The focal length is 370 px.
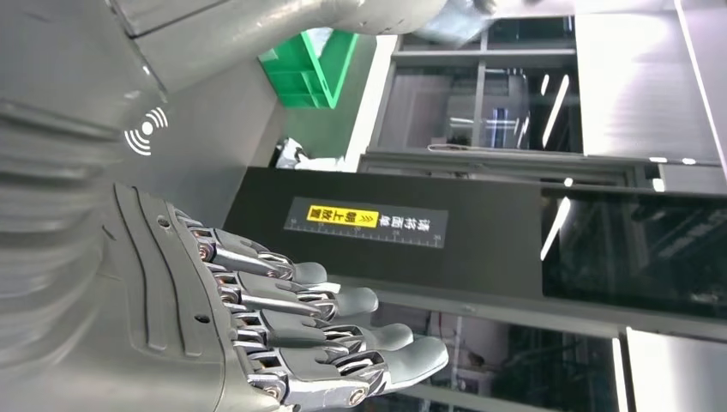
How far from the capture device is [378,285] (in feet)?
1.372
